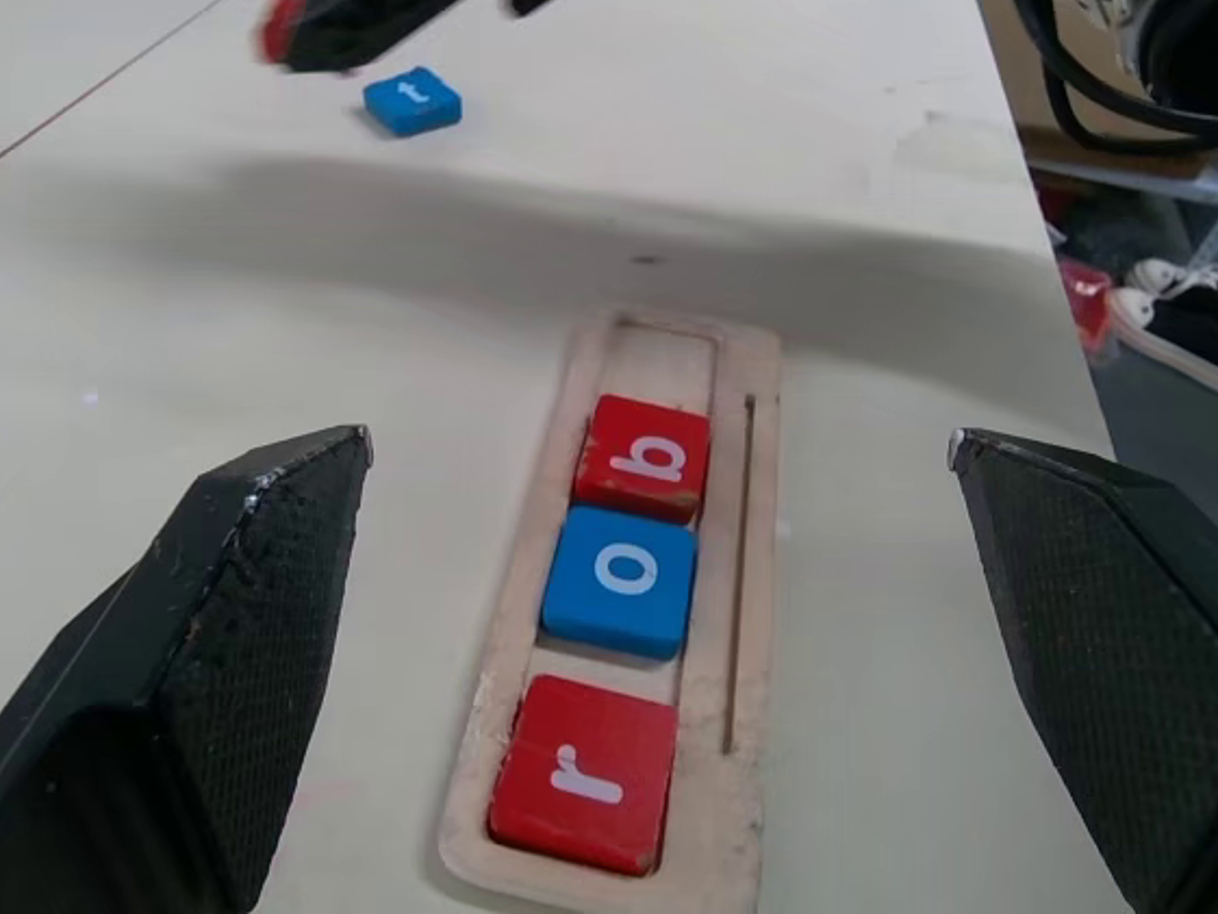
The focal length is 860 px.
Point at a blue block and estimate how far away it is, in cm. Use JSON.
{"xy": [413, 100], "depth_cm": 34.4}
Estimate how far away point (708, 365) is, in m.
0.257
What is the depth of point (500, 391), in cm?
24.4
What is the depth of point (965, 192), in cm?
35.0
